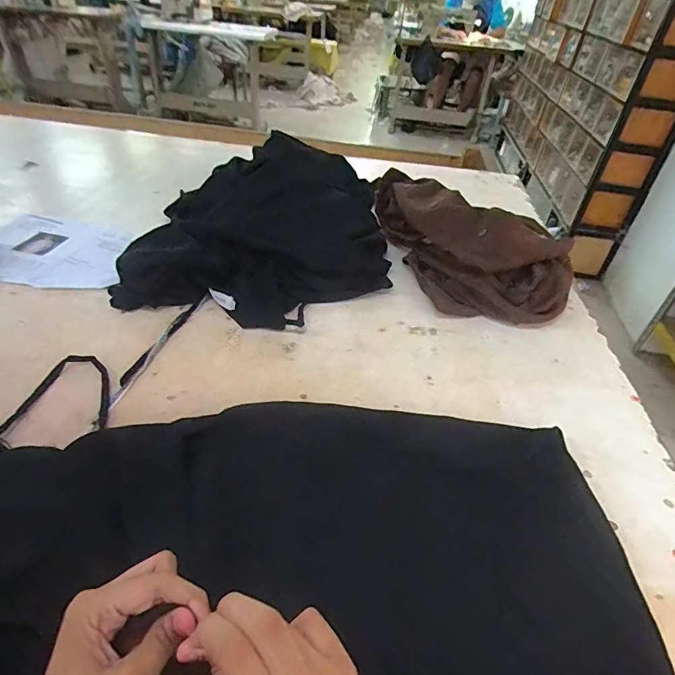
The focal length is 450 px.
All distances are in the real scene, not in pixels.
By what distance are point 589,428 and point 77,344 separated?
0.64 meters

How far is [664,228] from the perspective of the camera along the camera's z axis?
5.924 ft

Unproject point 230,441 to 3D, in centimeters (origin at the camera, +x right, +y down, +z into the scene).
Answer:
(-10.7, 10.4, 45.3)

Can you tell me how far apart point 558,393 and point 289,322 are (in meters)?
0.37

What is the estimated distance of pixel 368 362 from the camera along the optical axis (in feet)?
1.95

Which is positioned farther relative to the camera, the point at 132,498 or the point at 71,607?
the point at 132,498

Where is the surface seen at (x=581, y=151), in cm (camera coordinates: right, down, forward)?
(112.3, -85.6, 208.2)

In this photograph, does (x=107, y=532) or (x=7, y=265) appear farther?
(x=7, y=265)

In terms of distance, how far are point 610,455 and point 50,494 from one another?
1.874 ft

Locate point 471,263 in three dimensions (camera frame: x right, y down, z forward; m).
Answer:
(0.206, -0.113, 0.691)

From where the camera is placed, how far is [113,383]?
1.727 feet

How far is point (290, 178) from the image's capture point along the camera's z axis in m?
0.77

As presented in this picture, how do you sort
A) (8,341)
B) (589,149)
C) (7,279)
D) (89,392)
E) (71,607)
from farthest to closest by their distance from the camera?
(589,149) → (7,279) → (8,341) → (89,392) → (71,607)

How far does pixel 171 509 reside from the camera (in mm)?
396

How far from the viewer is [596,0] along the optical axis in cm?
213.5

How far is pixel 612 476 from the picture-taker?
0.48 metres

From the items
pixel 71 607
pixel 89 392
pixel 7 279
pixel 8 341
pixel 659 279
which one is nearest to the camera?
pixel 71 607

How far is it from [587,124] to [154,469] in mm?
2383

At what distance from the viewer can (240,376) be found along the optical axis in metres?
0.56

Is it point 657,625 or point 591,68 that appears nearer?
point 657,625

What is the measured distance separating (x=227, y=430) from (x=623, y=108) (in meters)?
2.10

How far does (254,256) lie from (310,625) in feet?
1.77

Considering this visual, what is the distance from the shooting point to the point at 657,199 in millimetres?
1864
